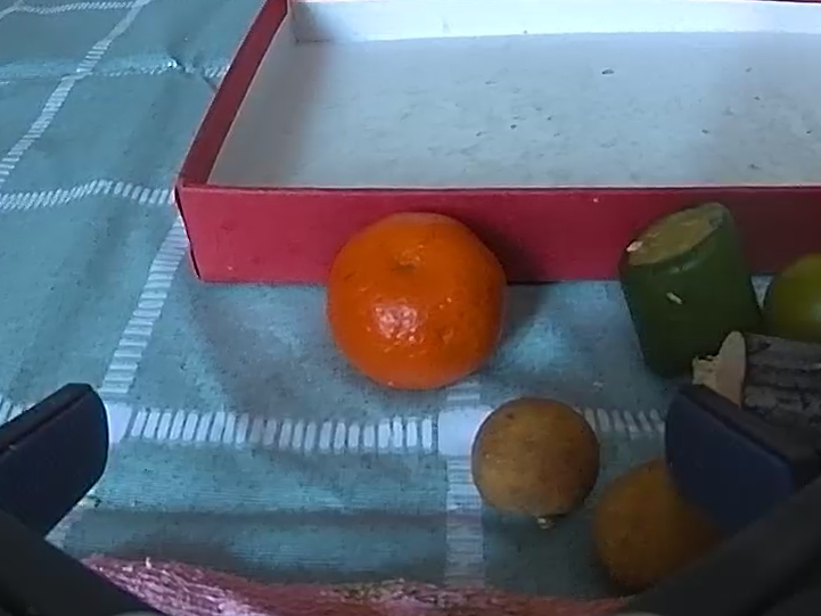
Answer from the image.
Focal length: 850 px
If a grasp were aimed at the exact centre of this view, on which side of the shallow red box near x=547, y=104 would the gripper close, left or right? Left
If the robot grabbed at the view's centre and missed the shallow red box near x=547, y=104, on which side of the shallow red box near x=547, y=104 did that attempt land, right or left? Left
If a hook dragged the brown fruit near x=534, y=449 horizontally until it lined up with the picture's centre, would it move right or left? Left
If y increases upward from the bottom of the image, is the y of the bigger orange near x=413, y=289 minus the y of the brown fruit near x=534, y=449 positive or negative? Positive
